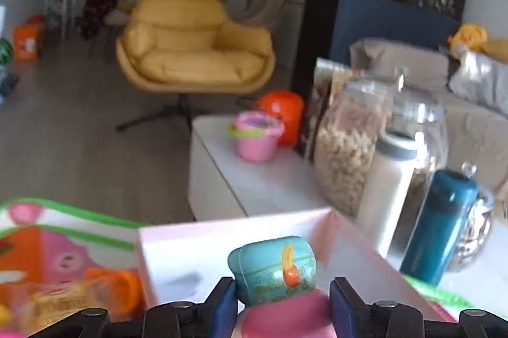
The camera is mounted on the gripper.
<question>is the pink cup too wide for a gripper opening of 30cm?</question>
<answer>no</answer>
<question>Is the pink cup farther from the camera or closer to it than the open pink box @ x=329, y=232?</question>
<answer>farther</answer>
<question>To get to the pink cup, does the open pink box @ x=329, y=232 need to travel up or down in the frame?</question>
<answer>up</answer>
